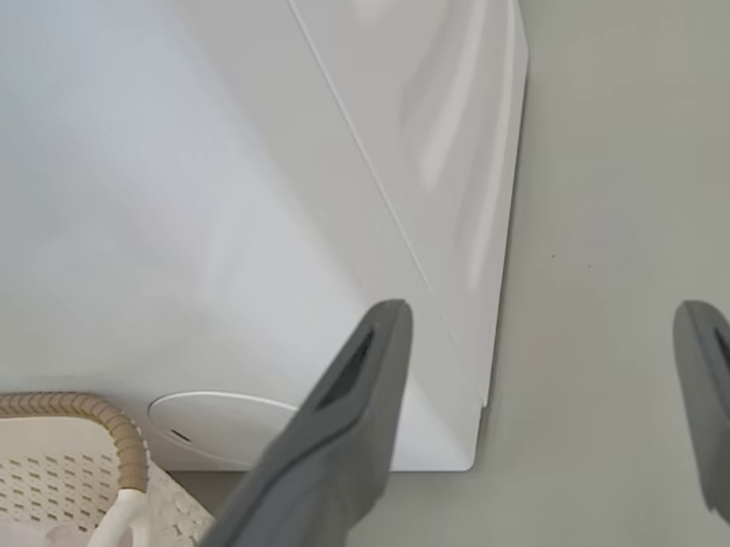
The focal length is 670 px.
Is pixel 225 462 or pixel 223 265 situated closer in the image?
pixel 223 265

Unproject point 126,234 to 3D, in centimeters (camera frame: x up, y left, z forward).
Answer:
(1.3, 7.4, 23.4)

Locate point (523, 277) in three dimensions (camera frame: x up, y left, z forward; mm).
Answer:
(-4, -109, 450)

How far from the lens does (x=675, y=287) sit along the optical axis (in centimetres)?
40.1

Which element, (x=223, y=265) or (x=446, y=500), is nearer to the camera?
(x=223, y=265)

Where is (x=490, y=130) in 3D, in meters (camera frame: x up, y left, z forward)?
(0.091, -0.079, 0.417)

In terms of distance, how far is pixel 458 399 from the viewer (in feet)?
1.11

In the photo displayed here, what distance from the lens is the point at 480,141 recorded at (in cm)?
39.3

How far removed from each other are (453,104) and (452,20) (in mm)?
46

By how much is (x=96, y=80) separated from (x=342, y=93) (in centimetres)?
7.4

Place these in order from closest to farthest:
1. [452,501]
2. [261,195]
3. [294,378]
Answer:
[261,195] < [294,378] < [452,501]

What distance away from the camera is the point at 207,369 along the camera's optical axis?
30.9 cm

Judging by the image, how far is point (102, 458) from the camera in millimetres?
377

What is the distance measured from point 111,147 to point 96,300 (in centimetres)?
9.2

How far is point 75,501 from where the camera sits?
426 millimetres

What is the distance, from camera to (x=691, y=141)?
1.519 ft

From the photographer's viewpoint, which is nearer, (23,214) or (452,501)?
(23,214)

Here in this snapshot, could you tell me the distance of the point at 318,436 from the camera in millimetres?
78

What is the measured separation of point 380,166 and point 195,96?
0.300 feet

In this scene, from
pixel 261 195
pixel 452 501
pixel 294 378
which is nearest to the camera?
pixel 261 195

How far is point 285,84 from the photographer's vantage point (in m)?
0.19

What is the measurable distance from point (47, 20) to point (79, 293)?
129 millimetres

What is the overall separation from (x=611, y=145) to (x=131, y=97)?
0.40 metres
